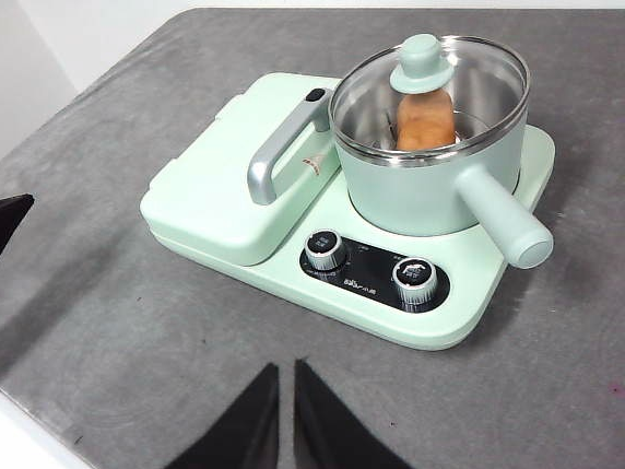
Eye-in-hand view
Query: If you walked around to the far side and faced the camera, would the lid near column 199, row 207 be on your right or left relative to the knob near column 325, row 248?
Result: right
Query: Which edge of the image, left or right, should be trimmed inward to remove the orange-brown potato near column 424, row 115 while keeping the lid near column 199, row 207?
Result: right
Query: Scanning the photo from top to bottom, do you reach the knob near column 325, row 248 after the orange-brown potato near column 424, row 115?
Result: yes
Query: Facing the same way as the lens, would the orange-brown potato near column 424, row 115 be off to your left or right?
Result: right
